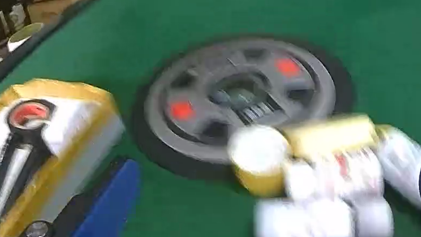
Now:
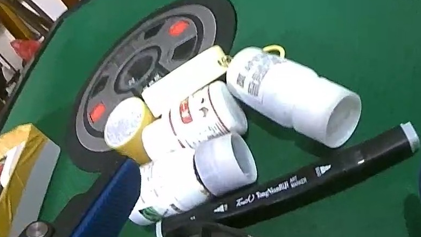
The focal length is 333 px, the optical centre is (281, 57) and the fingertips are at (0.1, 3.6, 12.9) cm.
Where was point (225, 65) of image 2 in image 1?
[374, 137]
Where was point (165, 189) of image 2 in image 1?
[321, 231]
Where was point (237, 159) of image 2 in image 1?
[389, 222]
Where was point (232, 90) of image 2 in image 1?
[382, 164]
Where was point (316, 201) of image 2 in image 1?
out of view
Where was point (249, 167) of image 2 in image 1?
[392, 229]
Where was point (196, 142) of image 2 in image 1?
[351, 198]
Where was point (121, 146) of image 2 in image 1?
[251, 171]
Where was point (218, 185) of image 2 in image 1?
out of view
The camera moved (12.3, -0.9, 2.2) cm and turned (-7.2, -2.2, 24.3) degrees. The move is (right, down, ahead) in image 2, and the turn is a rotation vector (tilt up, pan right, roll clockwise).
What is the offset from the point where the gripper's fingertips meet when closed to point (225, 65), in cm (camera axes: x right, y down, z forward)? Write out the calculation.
In image 1: (374, 137)
Lens distortion: small
Corrected for the turn = (374, 137) rotated by (7.2, 2.2, -24.3) degrees = (402, 48)
Parallax in x = 402 - 225 = 177 px
Pixels from centre = 402 - 281 = 121 px
Depth = (focal length * move right - pixels from centre * move ahead) / parallax = (333 * 12.3 - 121 * 2.2) / 177 = (4095.9 - 266.2) / 177 = 3829.7 / 177 = 21.6 cm
Right of the camera = (x - centre x) * depth / focal length = (225 - 281) * 21.6 / 333 = -3.6 cm
Down from the camera = (y - centre y) * depth / focal length = (65 - 57) * 21.6 / 333 = 0.5 cm
Offset = (right, down, depth) - fingertips = (-3.6, 0.5, 21.6) - (0.1, 3.6, 12.9) = (-3.7, -3.1, 8.7) cm
Between the fingers? no
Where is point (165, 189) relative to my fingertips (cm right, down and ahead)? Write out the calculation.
In image 1: (321, 231)
Lens distortion: too large to triangulate
Depth: about 15.6 cm
Right of the camera: about -6.1 cm
Down from the camera: about 6.8 cm
Offset = (right, down, depth) - fingertips = (-6.1, 6.8, 15.6) - (0.1, 3.6, 12.9) = (-6.2, 3.2, 2.7) cm
Between the fingers? no
